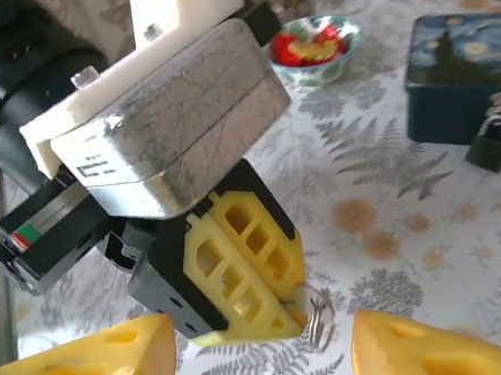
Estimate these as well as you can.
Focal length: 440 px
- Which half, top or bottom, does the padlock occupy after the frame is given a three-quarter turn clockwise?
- Top.
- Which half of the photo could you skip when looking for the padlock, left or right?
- Left.
